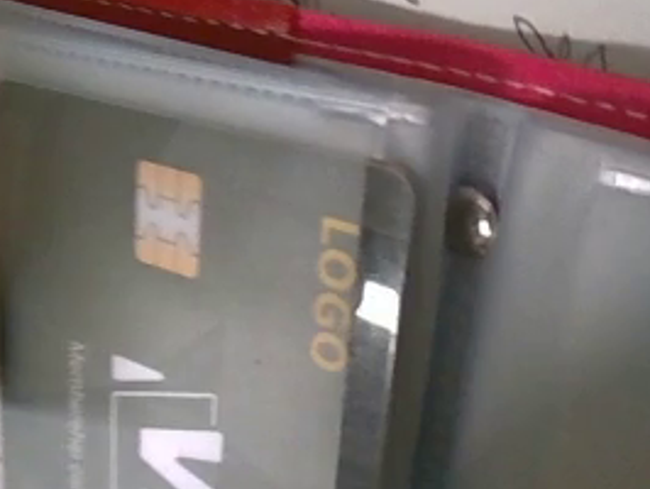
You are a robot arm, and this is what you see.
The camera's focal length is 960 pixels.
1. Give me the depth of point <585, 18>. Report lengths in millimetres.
approximately 83 mm
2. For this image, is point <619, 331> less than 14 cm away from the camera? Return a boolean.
true
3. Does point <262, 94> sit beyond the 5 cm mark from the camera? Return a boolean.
true
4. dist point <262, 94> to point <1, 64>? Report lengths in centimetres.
approximately 3.8 cm
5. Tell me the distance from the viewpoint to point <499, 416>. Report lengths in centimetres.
approximately 9.0 cm
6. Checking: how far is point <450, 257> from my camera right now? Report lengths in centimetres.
approximately 9.0 cm
